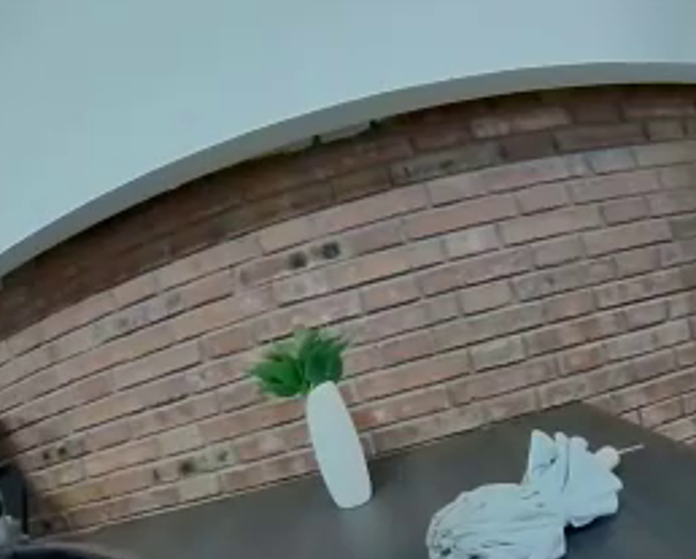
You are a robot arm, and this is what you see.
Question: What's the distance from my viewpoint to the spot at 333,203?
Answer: Approximately 881mm

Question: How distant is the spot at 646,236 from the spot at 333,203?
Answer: Approximately 697mm

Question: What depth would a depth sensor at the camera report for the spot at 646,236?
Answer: Approximately 813mm

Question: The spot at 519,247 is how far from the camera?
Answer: Approximately 835mm

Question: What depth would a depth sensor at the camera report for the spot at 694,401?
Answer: Approximately 750mm

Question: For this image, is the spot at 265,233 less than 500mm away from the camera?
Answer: No

